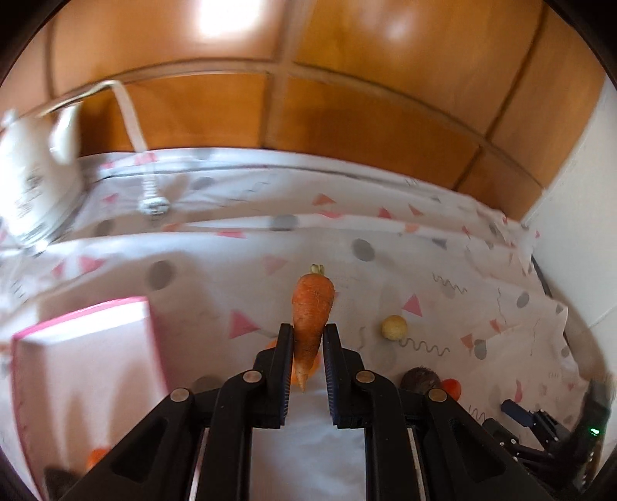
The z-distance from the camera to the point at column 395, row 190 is 13.5 in.
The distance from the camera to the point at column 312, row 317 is 4.2 in.
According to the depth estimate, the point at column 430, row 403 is 2.4 in from the camera.
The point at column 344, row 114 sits 11.0 in from the camera.
